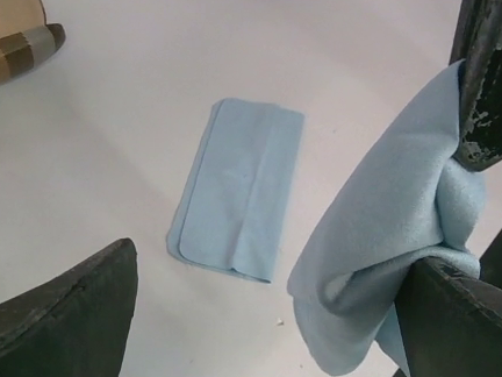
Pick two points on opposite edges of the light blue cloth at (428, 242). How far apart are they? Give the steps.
Actual span ≈ 3.9 cm
Opposite edges: (345, 185), (475, 275)
Span in the image = √((475 − 345)² + (275 − 185)²) = 158 px
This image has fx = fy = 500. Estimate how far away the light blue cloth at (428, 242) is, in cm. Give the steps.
Depth = focal length × actual span / span in the image = 500 × 3.9 / 158 = 12.3 cm
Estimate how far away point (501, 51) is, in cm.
9.4
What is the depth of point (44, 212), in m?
0.310
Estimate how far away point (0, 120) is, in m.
0.336
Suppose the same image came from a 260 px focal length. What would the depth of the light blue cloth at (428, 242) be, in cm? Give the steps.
Depth = focal length × actual span / span in the image = 260 × 3.9 / 158 = 6.4 cm
